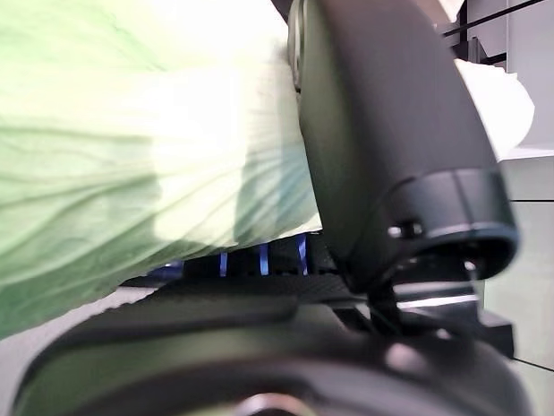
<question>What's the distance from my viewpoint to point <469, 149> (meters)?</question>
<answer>0.053 meters.</answer>
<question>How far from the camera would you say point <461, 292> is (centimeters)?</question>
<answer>Around 5.5 centimeters.</answer>
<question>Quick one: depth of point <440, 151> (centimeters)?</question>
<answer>The depth is 5.3 centimeters.</answer>
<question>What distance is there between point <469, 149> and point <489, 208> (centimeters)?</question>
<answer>Approximately 1.2 centimeters.</answer>
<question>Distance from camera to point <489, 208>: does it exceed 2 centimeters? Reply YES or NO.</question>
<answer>YES</answer>
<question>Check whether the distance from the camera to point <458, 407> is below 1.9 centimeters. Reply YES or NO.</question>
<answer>NO</answer>
